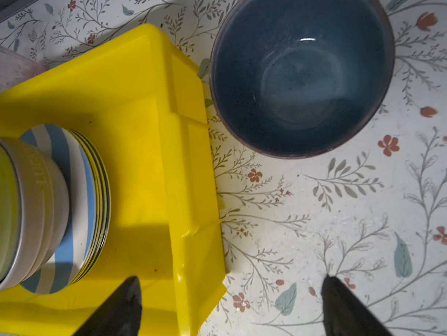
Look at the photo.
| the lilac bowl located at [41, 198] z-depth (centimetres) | 25 |
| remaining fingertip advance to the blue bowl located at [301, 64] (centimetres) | 20 |
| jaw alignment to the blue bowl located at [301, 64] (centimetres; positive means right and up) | [7, 5] |
